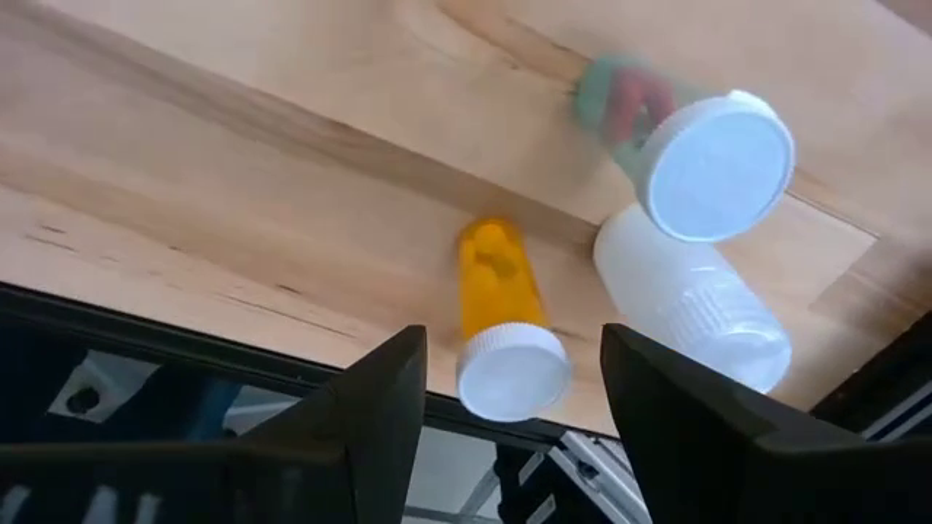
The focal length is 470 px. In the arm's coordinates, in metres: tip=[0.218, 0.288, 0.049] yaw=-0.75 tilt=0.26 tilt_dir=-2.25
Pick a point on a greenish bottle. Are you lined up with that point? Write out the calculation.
Greenish bottle: at (685, 146)
Spot straight below the gripper: (521, 341)
Gap right in the picture ~ 0.026 m
Gap up in the picture ~ 0.048 m
Picture right, in the arm's axes = (cos(yaw), sin(yaw)) = (cos(-0.75), sin(-0.75)) = (0.732, -0.682)
Picture up, in the arm's axes = (-sin(yaw), cos(yaw)) = (0.682, 0.732)
Move = gap right * picture right + gap up * picture up = 0.026 * (0.732, -0.682) + 0.048 * (0.682, 0.732) = (0.052, 0.017) m
Goal = tip + move = (0.218, 0.288) + (0.052, 0.017) = (0.270, 0.305) m
Distance to move = sqrt(0.052**2 + 0.017**2) = 0.055 m
Lined up (within 0.02 m)? 0.055 >= 0.02, so no
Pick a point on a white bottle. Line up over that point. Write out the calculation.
White bottle: at (692, 306)
Spot straight below the gripper: (521, 341)
Gap right in the picture ~ 0.045 m
Gap up in the picture ~ 0.001 m
Picture right, in the arm's axes = (cos(yaw), sin(yaw)) = (cos(-0.75), sin(-0.75)) = (0.732, -0.682)
Picture up, in the arm's axes = (-sin(yaw), cos(yaw)) = (0.682, 0.732)
Move = gap right * picture right + gap up * picture up = 0.045 * (0.732, -0.682) + 0.001 * (0.682, 0.732) = (0.034, -0.030) m
Goal = tip + move = (0.218, 0.288) + (0.034, -0.030) = (0.252, 0.258) m
Distance to move = sqrt(0.034**2 + (-0.030)**2) = 0.045 m
Lined up already (within 0.02 m)? 0.045 >= 0.02, so no
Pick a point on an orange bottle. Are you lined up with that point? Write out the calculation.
Orange bottle: at (498, 290)
Spot straight below the gripper: (521, 341)
Gap right in the picture ~ -0.004 m
Gap up in the picture ~ -0.002 m
Picture right, in the arm's axes = (cos(yaw), sin(yaw)) = (cos(-0.75), sin(-0.75)) = (0.732, -0.682)
Picture up, in the arm's axes = (-sin(yaw), cos(yaw)) = (0.682, 0.732)
Move = gap right * picture right + gap up * picture up = -0.004 * (0.732, -0.682) + (-0.002) * (0.682, 0.732) = (-0.004, 0.001) m
Goal = tip + move = (0.218, 0.288) + (-0.004, 0.001) = (0.214, 0.289) m
Distance to move = sqrt((-0.004)**2 + 0.001**2) = 0.004 m
Lined up (within 0.02 m)? 0.004 < 0.02, so yes
